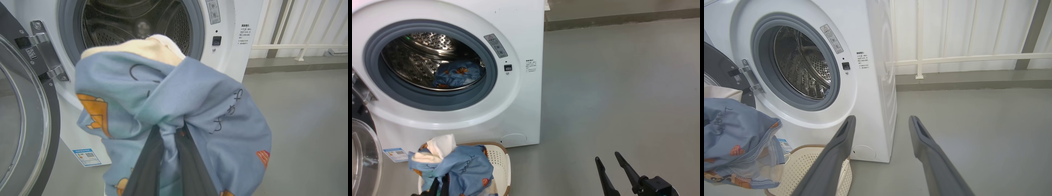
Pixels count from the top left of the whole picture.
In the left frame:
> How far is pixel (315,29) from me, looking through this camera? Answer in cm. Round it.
115
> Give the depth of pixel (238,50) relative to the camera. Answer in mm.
320
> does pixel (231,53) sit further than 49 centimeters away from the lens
No
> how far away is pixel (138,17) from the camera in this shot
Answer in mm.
539
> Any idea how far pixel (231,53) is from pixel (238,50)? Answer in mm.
20
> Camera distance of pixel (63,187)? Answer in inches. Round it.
17
